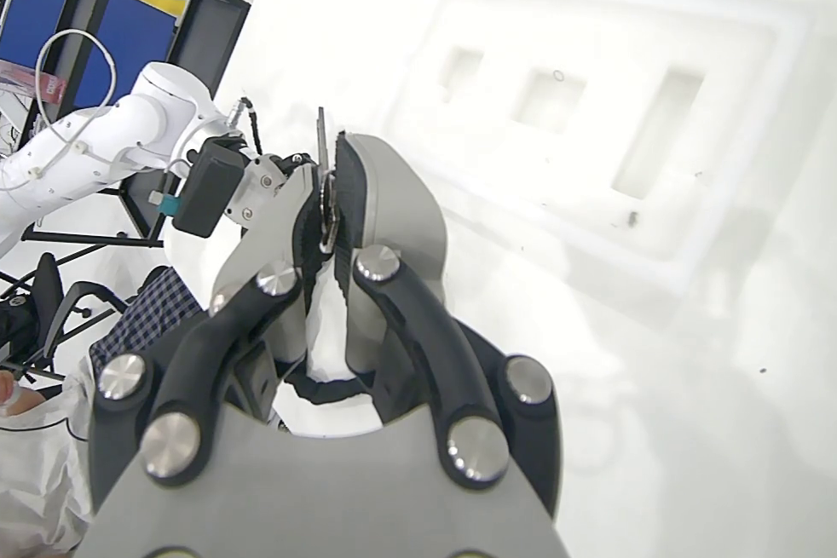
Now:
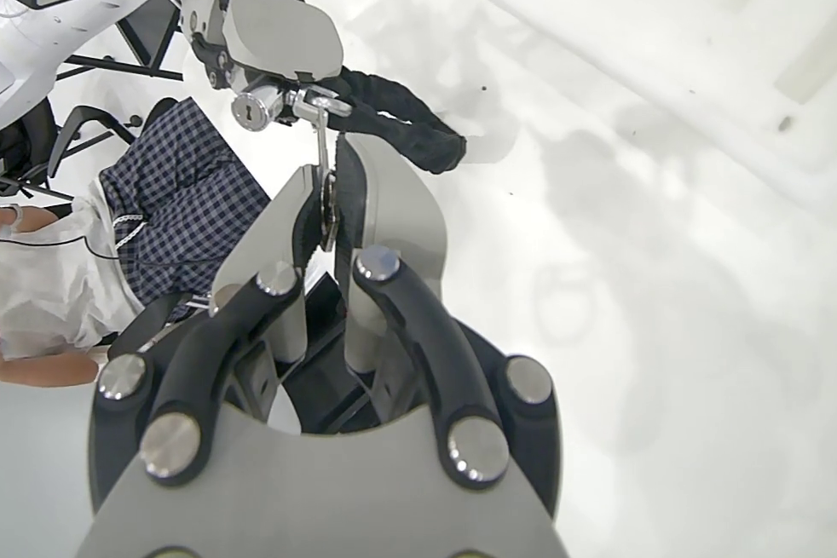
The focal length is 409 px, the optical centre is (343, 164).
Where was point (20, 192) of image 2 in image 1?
[23, 376]
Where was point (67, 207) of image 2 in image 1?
[58, 388]
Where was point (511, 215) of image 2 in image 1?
hidden
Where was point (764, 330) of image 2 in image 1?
[695, 434]
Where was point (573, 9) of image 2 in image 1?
[441, 152]
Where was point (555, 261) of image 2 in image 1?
hidden
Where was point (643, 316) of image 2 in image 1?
[578, 437]
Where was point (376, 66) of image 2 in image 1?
hidden
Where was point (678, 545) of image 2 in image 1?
out of view
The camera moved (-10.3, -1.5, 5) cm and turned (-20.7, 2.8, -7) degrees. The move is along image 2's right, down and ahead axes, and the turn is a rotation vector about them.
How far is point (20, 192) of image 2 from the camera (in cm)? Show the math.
In image 1: (23, 376)
Lens distortion: too large to triangulate
Depth by eye ≈ 177.3 cm
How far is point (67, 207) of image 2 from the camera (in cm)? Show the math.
In image 1: (58, 388)
Lens distortion: too large to triangulate
Depth by eye ≈ 95.4 cm
